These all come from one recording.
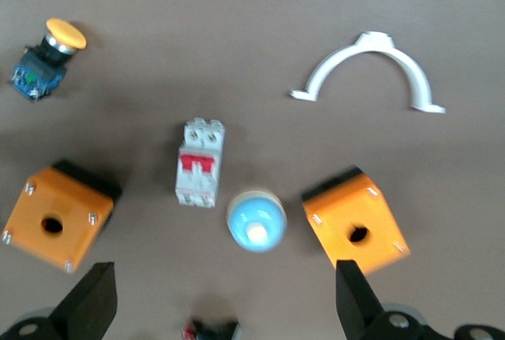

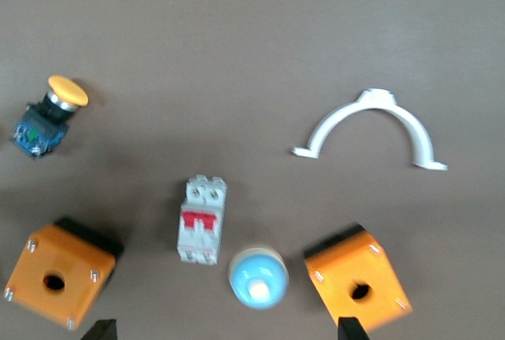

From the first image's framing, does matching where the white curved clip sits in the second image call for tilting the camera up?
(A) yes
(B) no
(A) yes
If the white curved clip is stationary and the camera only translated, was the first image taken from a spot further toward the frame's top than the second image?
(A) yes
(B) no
(B) no
